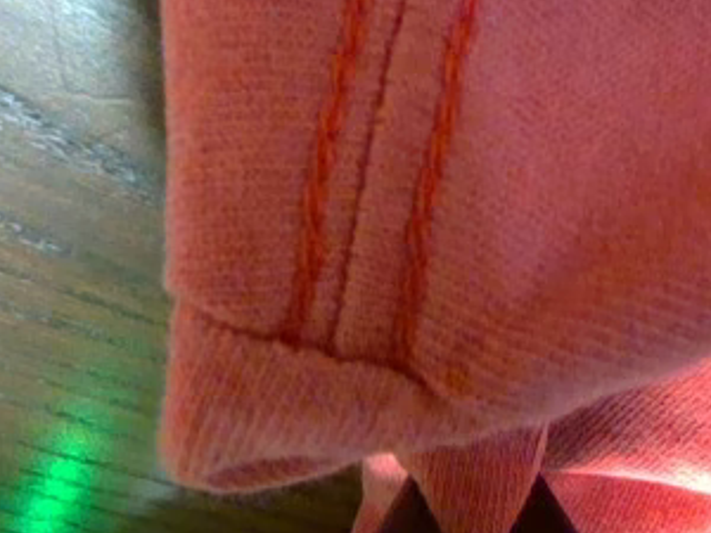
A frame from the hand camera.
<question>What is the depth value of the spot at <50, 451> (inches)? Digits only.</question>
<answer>4.3</answer>
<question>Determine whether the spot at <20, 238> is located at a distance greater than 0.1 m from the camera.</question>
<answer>no</answer>
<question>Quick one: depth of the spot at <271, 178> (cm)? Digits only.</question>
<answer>6.1</answer>
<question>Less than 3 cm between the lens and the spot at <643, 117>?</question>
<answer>no</answer>
